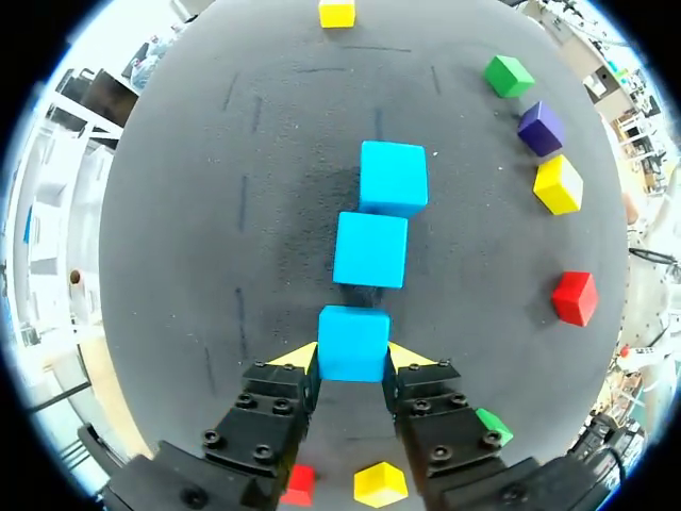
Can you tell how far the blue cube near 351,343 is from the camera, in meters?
0.091 meters
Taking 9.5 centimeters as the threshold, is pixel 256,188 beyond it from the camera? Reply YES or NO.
YES
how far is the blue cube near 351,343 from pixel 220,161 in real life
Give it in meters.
0.138 meters
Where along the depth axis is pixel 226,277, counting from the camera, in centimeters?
12.2 centimeters
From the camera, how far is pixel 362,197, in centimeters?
9.2 centimeters
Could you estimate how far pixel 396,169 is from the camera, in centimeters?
9.2 centimeters
